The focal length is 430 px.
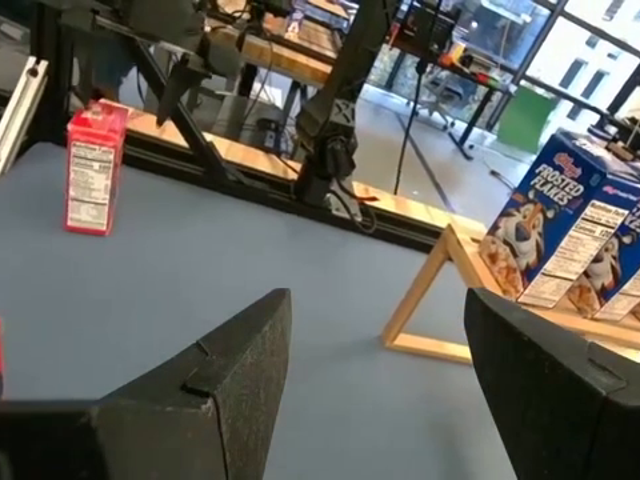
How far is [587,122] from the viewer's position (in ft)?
15.387

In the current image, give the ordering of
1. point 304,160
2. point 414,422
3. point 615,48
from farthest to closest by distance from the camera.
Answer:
1. point 615,48
2. point 304,160
3. point 414,422

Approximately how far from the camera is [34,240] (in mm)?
448

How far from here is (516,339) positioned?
80mm

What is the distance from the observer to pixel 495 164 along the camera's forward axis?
15.041ft

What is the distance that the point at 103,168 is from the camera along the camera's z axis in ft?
1.434

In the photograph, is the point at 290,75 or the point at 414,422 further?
the point at 290,75

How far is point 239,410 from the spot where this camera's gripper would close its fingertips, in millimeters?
50

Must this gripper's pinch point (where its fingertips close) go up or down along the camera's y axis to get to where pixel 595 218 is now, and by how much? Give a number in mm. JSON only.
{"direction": "up", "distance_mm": 34}

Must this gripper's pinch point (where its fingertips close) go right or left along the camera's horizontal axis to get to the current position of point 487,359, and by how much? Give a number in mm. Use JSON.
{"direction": "right", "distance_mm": 19}

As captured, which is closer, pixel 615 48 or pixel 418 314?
pixel 418 314

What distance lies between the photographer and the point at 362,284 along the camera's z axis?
58.4 cm

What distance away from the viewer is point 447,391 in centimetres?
47.7

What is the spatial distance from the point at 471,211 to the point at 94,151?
10.548 feet

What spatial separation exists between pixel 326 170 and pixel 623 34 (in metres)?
4.932

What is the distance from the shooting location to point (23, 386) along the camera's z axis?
333 mm

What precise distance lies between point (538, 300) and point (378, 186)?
273.5 cm

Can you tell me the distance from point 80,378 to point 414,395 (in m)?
0.312

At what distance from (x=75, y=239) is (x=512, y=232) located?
0.432 meters

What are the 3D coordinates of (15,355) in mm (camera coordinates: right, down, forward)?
(-235, 89, 349)

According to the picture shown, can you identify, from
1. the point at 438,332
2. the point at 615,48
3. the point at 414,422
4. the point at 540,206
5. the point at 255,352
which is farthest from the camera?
the point at 615,48

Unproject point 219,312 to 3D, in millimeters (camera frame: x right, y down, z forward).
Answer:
(-103, 75, 456)

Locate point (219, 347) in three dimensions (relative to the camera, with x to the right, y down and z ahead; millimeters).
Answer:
(-17, 18, 74)

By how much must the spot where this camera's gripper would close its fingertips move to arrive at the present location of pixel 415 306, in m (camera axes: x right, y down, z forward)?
(0.088, 0.054, 0.363)

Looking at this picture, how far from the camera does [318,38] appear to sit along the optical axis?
5.988ft

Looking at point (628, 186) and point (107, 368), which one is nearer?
point (628, 186)

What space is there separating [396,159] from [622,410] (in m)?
3.669
